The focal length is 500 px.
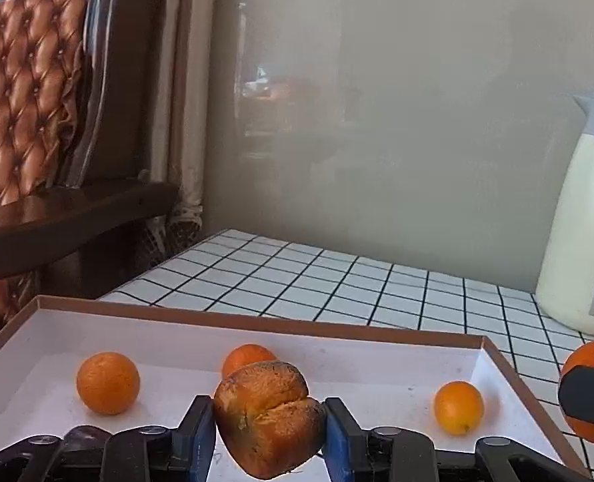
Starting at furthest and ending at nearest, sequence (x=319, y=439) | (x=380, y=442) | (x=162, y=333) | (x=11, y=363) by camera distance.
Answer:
(x=162, y=333), (x=11, y=363), (x=319, y=439), (x=380, y=442)

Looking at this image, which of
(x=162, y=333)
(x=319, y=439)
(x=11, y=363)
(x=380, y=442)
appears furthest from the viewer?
(x=162, y=333)

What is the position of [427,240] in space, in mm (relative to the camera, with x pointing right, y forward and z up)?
(177, 660, 2)

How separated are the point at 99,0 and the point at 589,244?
63.7 centimetres

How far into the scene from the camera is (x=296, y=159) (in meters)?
0.693

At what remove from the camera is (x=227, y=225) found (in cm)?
74.5

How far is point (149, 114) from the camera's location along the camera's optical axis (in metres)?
0.668

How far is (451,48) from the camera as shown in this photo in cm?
59.7

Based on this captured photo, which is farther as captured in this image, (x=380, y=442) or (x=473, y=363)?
(x=473, y=363)

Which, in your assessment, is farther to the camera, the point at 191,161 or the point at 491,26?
the point at 191,161

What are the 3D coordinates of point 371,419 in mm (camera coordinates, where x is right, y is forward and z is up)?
(50, 307, -115)

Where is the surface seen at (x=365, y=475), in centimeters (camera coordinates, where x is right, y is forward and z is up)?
(1.5, 9.4, -4.8)

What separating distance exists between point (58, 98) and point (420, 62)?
0.462 m

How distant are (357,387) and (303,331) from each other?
5.6 cm

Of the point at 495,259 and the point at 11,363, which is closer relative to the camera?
the point at 11,363

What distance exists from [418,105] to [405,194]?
0.395 ft

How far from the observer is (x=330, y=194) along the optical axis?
2.260ft

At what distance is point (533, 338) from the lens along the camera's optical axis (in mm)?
467

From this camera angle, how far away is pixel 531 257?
0.618 meters

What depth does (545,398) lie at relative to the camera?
1.167 feet

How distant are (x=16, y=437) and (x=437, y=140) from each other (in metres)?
0.578

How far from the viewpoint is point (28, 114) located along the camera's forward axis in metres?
0.556

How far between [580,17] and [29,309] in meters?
0.693
